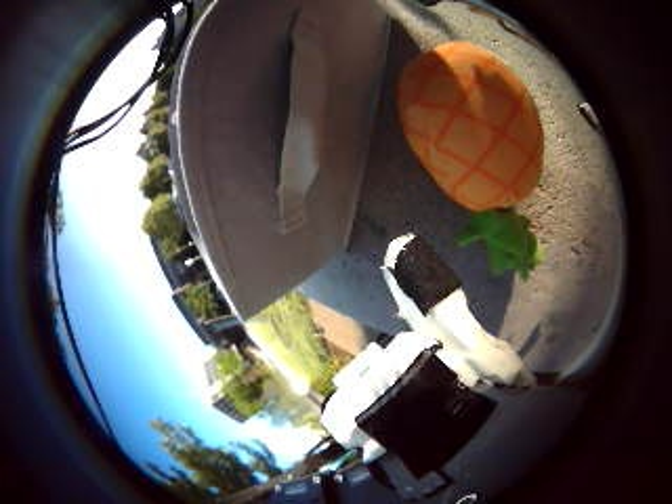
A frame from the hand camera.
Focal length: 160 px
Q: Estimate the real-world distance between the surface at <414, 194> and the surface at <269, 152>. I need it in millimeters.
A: 133
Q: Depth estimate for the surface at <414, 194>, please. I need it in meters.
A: 0.143
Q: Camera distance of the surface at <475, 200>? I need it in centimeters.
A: 6.2
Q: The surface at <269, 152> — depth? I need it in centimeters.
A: 7.1
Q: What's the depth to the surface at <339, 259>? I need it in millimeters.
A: 260
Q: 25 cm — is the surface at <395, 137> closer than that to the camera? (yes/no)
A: Yes
